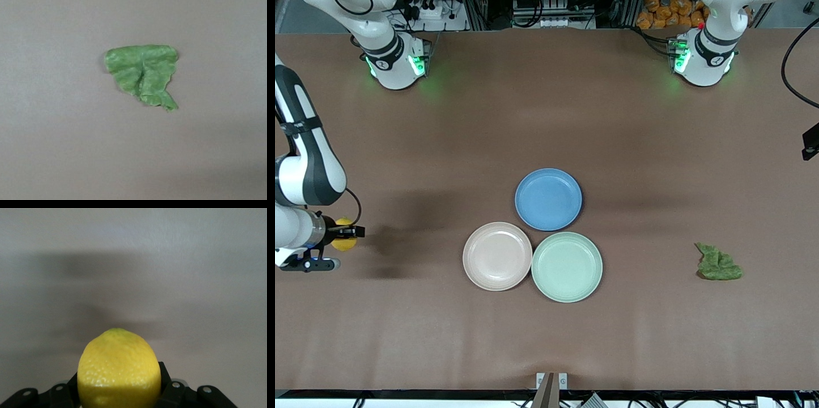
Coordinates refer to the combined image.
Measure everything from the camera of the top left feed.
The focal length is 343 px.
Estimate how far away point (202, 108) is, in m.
0.575
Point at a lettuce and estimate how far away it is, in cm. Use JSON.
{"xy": [143, 74], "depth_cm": 56.7}
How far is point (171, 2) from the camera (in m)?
0.557
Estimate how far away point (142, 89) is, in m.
0.569
